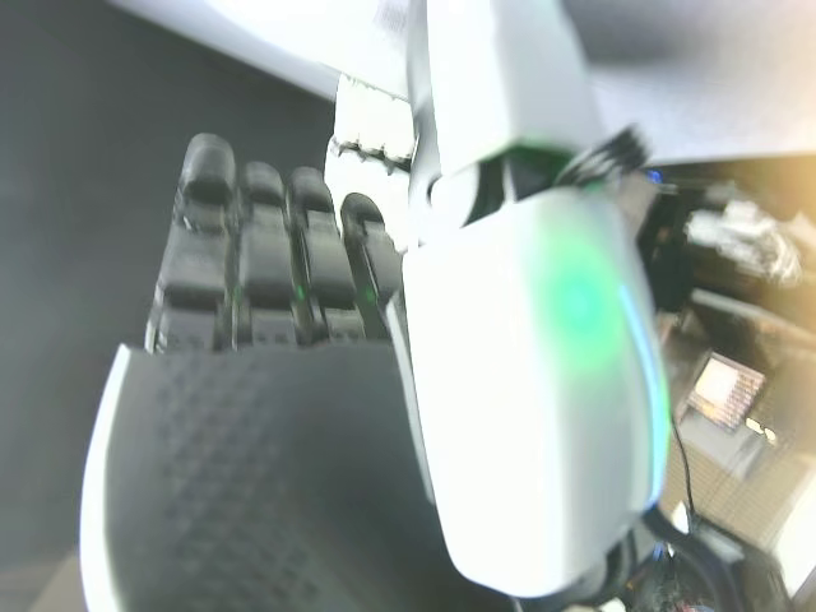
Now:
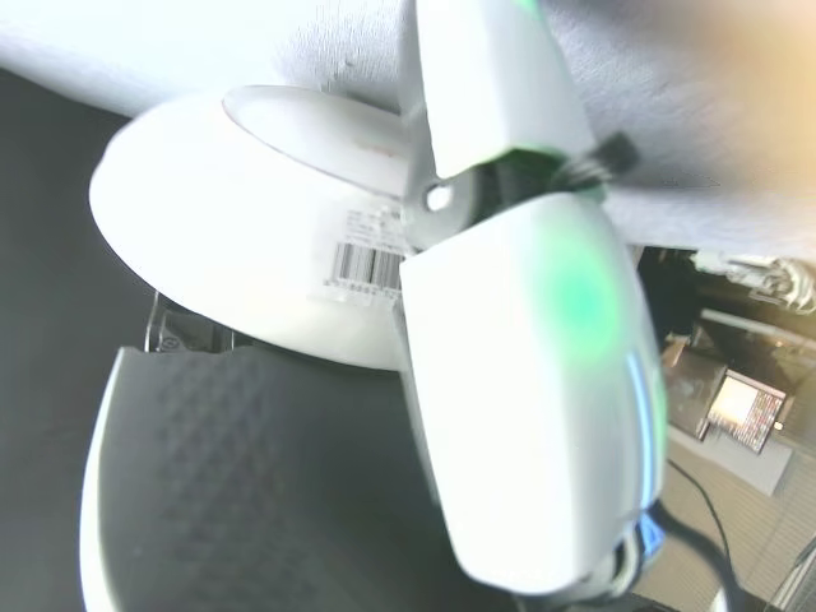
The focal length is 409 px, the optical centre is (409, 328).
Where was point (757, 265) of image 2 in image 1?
[748, 237]
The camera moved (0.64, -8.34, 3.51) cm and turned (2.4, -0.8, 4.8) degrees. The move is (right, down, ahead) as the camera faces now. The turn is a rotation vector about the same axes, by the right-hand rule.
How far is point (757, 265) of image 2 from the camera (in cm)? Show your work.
Same point in image 1: (748, 237)
Lens distortion: too large to triangulate
Depth by eye ≈ 71.1 cm
